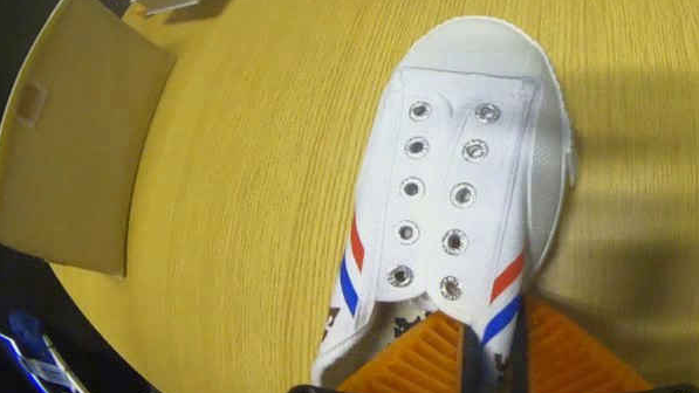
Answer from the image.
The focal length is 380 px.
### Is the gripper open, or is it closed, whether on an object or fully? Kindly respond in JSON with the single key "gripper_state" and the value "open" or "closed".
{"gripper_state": "closed"}

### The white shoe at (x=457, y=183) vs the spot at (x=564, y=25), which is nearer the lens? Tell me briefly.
the white shoe at (x=457, y=183)

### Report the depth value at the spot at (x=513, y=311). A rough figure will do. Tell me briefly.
Its depth is about 12 centimeters.

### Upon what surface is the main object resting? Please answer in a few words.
A light wood-grained tabletop.

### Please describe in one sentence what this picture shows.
A white canvas shoe without laces, marked with red and blue stripes, lies on a wood-grained surface with the orange fingers of a gripper at its open end.

